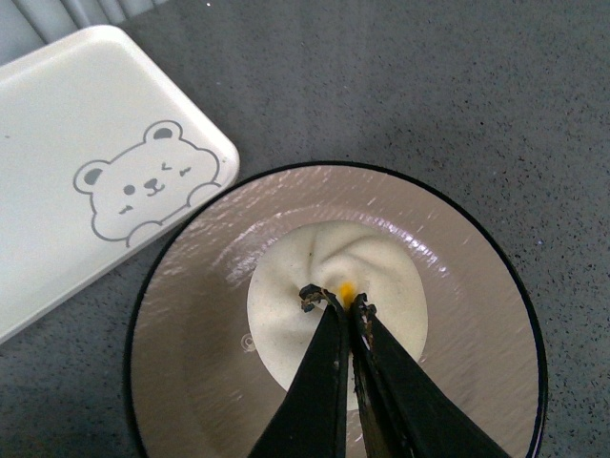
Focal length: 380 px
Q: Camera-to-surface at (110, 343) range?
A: 25.6 centimeters.
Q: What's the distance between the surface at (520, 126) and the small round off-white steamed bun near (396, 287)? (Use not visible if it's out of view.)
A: 29.7 centimeters.
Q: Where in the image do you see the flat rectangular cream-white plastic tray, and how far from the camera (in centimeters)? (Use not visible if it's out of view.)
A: (66, 124), 36.4 centimeters
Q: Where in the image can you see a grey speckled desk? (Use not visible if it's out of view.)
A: (429, 87)
